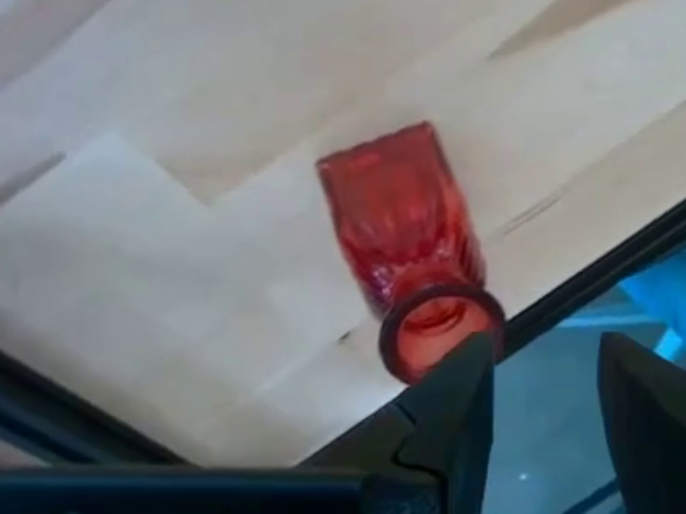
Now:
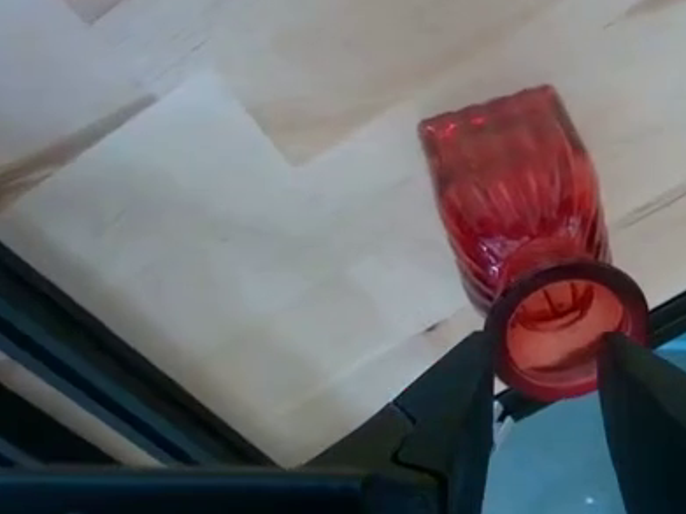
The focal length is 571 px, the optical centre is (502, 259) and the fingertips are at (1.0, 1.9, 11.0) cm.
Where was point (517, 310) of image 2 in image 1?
[404, 323]
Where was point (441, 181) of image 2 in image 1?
[337, 214]
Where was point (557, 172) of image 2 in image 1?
[432, 205]
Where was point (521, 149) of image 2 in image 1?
[403, 185]
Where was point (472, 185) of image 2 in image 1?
[362, 218]
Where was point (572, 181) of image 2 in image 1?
[446, 211]
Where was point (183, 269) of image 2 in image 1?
[103, 308]
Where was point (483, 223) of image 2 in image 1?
[373, 252]
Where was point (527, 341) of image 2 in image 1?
[417, 345]
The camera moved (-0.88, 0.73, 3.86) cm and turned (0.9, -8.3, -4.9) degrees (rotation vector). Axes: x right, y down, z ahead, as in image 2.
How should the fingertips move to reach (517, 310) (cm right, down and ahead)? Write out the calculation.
In image 1: (404, 323)
Lens distortion: small
With the camera's turn undone = (404, 323) rotated by (-0.9, 8.3, 4.9) degrees = (482, 326)
Shift in x = 482 - 517 = -35 px
Pixels from centre = 482 - 502 = -20 px
Depth = (focal length * move right - pixels from centre * move ahead) / shift = (571 * (-0.88) - (-20) * 3.86) / (-35) = (-502.48 - (-77.2)) / (-35) = -425.28 / (-35) = 12.2 cm
Right of the camera = (x - centre x) * depth / focal length = (517 - 502) * 12.2 / 571 = 0.3 cm
Down from the camera = (y - centre y) * depth / focal length = (310 - 259) * 12.2 / 571 = 1.1 cm
From the fingertips = (right, down, depth) - fingertips = (0.3, 1.1, 12.2) - (1.0, 1.9, 11.0) = (-0.7, -0.8, 1.2) cm
Is that point where the fingertips would close? maybe
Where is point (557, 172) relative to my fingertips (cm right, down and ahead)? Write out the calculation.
In image 1: (432, 205)
Lens distortion: small
With the camera's turn undone = (432, 205) rotated by (-0.9, 8.3, 4.9) degrees = (519, 212)
Shift in y = 212 - 172 = 40 px
Pixels from centre = 212 - 259 = -47 px
Depth = (focal length * move down - pixels from centre * move ahead) / shift = (571 * 0.73 - (-47) * 3.86) / 40 = (416.83 - (-181.42)) / 40 = 598.25 / 40 = 15.0 cm
Right of the camera = (x - centre x) * depth / focal length = (557 - 502) * 15.0 / 571 = 1.4 cm
Down from the camera = (y - centre y) * depth / focal length = (172 - 259) * 15.0 / 571 = -2.3 cm
From the fingertips = (right, down, depth) - fingertips = (1.4, -2.3, 15.0) - (1.0, 1.9, 11.0) = (0.4, -4.2, 4.0) cm
Is that point where the fingertips would close? no
